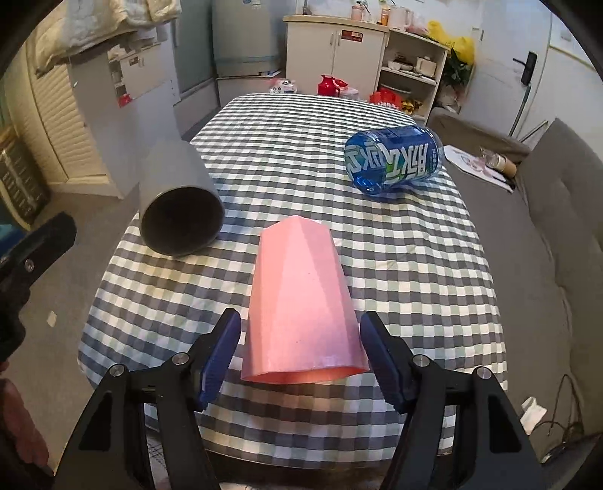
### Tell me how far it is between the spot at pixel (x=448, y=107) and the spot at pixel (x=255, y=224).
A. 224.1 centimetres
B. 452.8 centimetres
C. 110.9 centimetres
A

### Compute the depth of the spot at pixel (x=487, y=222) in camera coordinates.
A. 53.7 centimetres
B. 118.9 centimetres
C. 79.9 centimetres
A

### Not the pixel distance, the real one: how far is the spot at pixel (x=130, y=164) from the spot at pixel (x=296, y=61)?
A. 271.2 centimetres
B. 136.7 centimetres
B

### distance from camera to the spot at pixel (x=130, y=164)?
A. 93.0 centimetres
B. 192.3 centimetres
A

